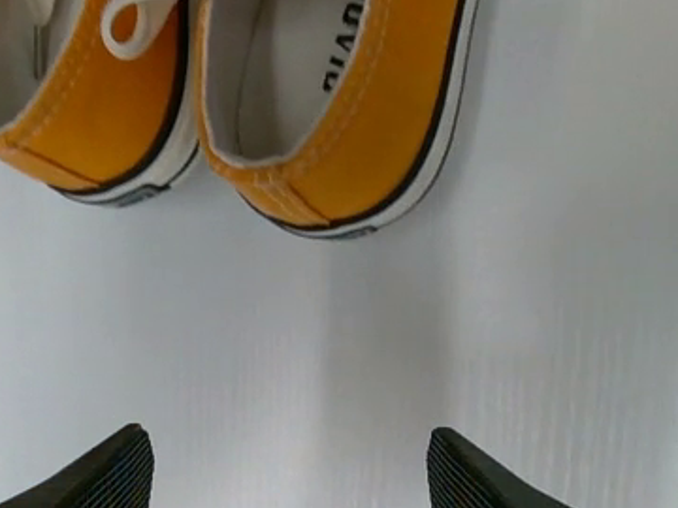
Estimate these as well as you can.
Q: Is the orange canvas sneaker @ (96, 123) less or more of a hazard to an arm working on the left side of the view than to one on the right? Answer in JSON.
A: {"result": "more"}
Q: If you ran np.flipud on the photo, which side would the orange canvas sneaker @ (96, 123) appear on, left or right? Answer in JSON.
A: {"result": "left"}
